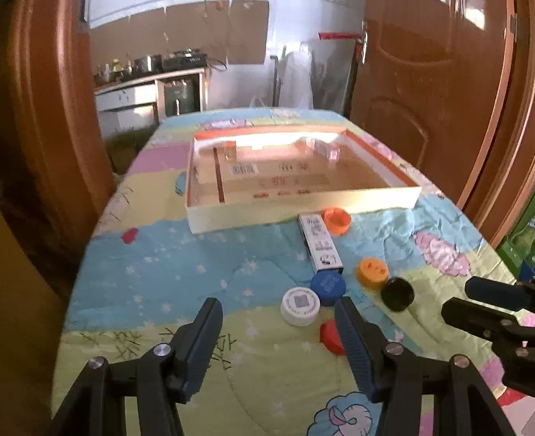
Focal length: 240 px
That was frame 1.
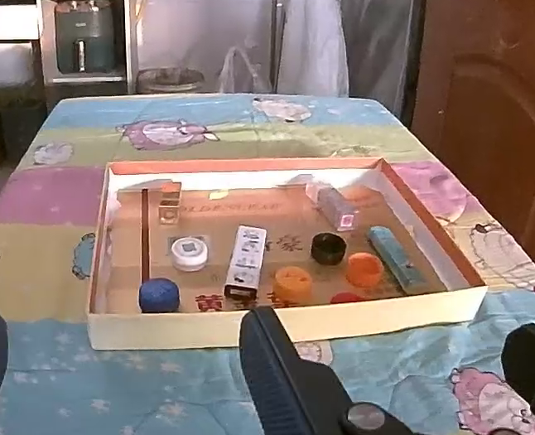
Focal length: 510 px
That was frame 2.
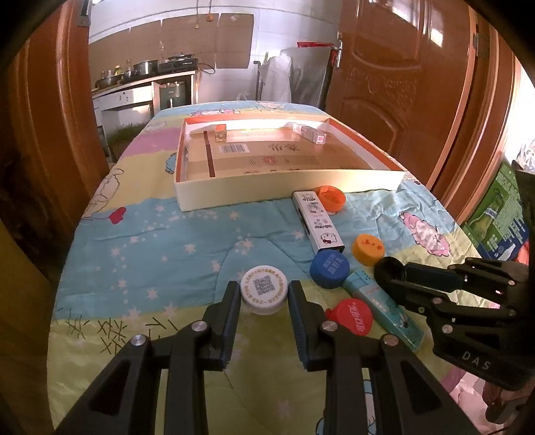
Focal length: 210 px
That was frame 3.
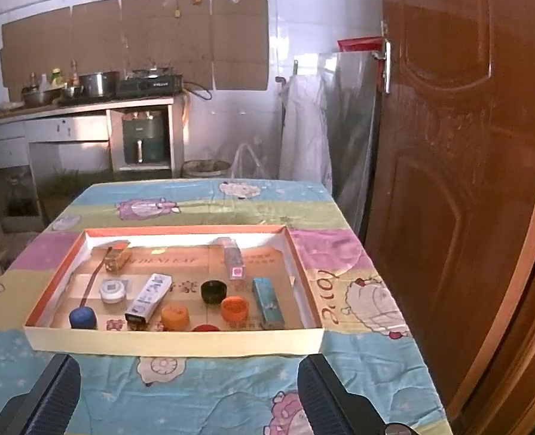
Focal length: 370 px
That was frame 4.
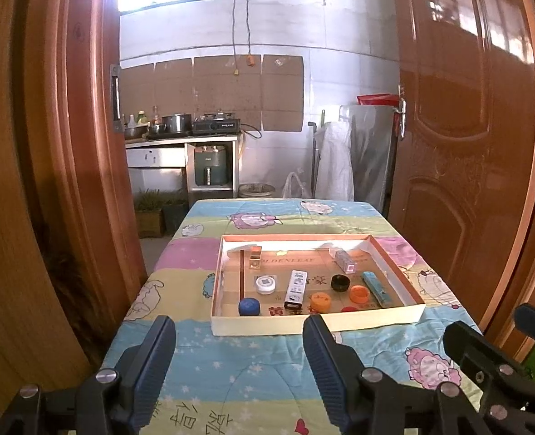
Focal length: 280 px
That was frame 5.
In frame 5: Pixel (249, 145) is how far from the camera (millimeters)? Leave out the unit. 2258
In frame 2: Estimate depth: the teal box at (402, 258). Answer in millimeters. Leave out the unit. 431
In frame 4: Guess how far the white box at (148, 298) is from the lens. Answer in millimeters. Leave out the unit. 385
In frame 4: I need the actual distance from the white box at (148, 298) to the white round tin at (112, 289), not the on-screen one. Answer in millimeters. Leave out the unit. 47
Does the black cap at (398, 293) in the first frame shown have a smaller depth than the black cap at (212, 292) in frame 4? yep
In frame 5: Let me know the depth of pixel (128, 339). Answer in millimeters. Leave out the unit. 299
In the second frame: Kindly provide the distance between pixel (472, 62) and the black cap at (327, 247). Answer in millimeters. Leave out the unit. 813
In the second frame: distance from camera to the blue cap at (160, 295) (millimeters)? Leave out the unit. 357
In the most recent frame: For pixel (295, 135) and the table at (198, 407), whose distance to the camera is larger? pixel (295, 135)
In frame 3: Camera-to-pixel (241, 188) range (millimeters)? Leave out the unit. 189
